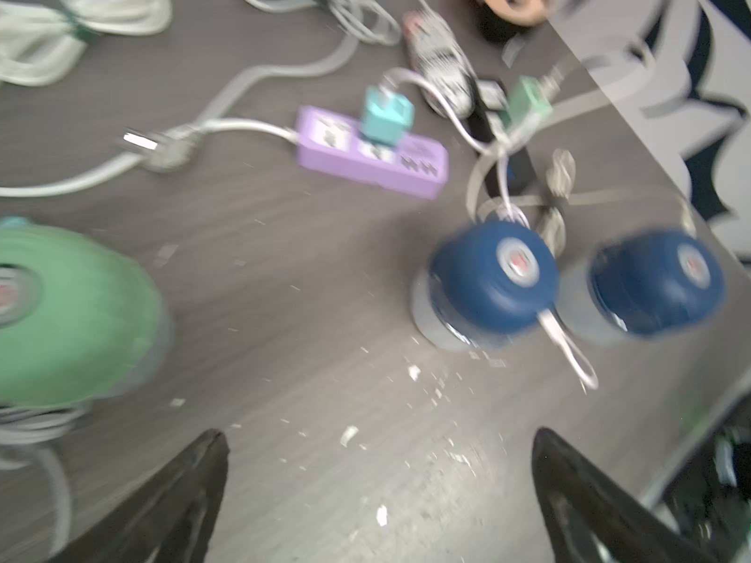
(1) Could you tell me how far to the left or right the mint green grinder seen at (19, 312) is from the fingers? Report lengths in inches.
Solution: Close to 6.3 in left.
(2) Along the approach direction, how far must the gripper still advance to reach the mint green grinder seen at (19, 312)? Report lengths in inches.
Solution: 2.3 in forward.
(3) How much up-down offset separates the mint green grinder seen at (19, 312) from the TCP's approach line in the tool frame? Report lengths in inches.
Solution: Estimate: 0.3 in up.
